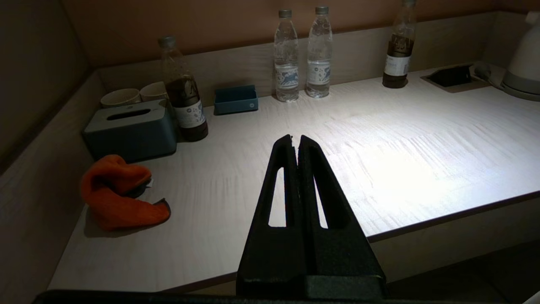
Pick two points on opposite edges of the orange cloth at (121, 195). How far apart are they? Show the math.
Physical size ≈ 12.6 cm
Opposite edges: (101, 158), (139, 226)
Size in pixels = √((139 - 101)² + (226 - 158)²) = 78 px
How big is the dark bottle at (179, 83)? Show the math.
Physical size ≈ 22.9 cm
Opposite edges: (165, 36), (197, 140)
Size in pixels = √((197 - 165)² + (140 - 36)²) = 109 px
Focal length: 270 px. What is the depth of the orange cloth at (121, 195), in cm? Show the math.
Distance = focal length × physical size / size in pixels = 270 × 12.6 / 78 = 43.6 cm
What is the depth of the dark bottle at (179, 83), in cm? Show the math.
Distance = focal length × physical size / size in pixels = 270 × 22.9 / 109 = 56.7 cm
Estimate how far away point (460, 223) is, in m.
0.44
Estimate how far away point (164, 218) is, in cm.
45.4
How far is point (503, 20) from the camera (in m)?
0.84
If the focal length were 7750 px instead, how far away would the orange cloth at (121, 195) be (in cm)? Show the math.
Distance = focal length × physical size / size in pixels = 7750 × 12.6 / 78 = 1251.9 cm
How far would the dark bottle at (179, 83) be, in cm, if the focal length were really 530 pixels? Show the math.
Distance = focal length × physical size / size in pixels = 530 × 22.9 / 109 = 111.3 cm
